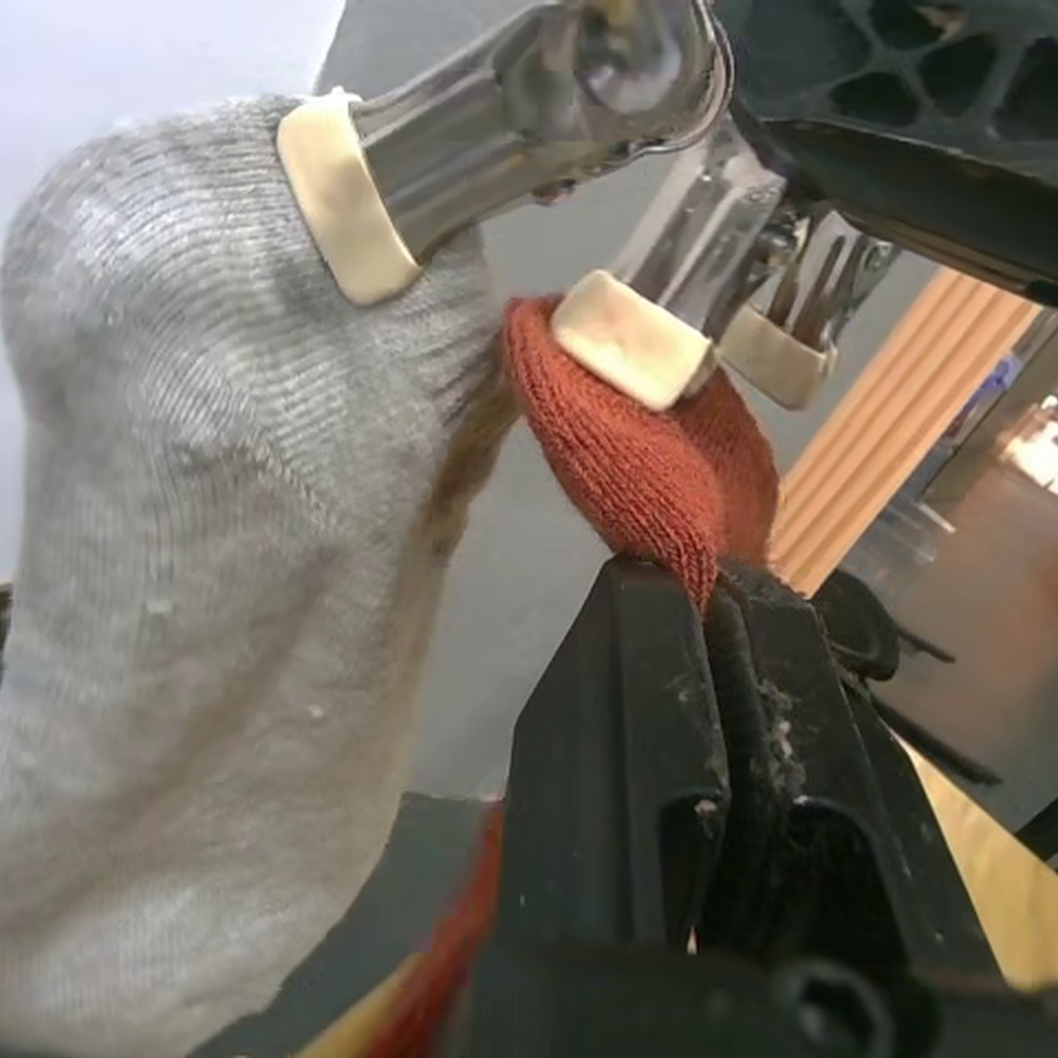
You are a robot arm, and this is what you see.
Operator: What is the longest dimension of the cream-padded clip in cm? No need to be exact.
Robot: 2
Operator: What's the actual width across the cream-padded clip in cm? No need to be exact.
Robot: 1
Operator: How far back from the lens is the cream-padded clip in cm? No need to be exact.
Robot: 10
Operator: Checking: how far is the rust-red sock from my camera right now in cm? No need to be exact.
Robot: 9
